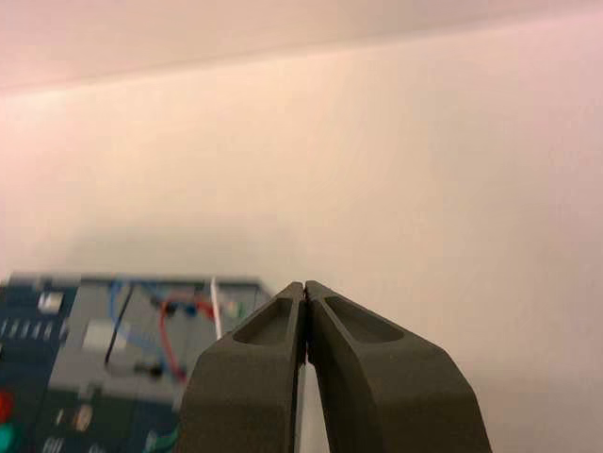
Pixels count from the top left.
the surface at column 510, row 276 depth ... 0.40 m
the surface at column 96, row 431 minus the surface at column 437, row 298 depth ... -0.07 m
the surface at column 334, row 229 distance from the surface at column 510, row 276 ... 0.18 m
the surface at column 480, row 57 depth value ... 0.52 m
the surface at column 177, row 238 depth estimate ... 0.51 m
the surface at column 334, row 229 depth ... 0.46 m
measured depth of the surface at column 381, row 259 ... 0.44 m
